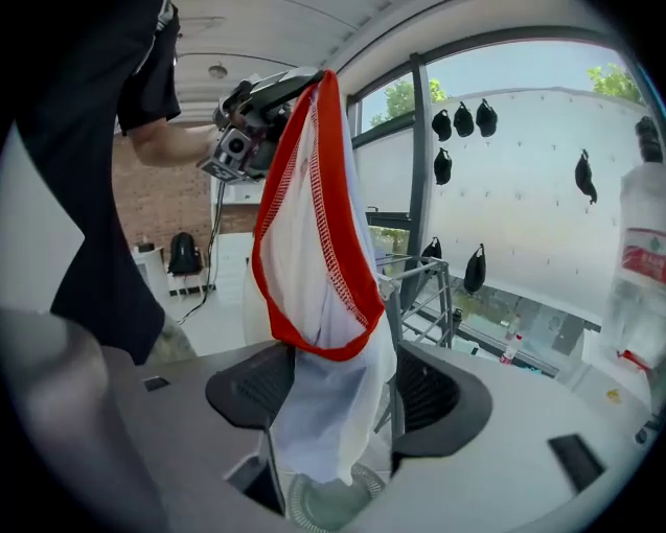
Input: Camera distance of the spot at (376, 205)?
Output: 136.3 cm.
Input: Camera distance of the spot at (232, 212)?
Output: 200.8 cm.
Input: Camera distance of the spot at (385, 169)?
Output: 121.6 cm.
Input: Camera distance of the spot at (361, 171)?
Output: 146.9 cm.
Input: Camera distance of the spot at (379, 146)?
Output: 122.0 cm.
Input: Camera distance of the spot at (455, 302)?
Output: 89.0 cm.
